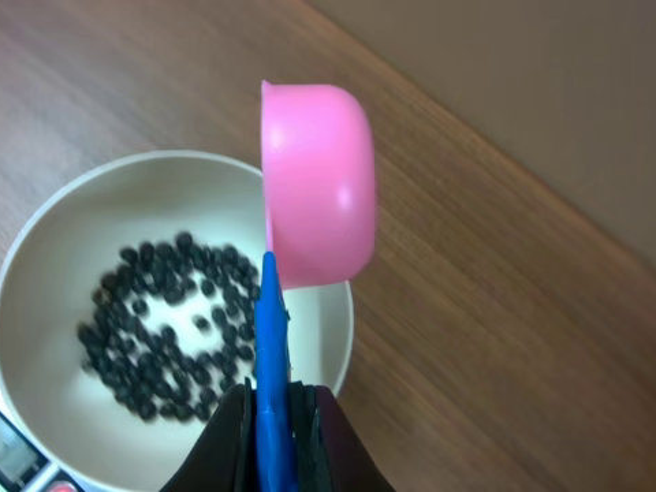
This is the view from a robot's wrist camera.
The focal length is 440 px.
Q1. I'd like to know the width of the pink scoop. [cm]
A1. 3.2

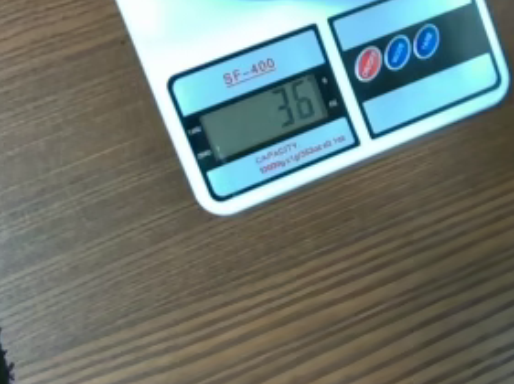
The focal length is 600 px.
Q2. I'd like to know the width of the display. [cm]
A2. 1.9

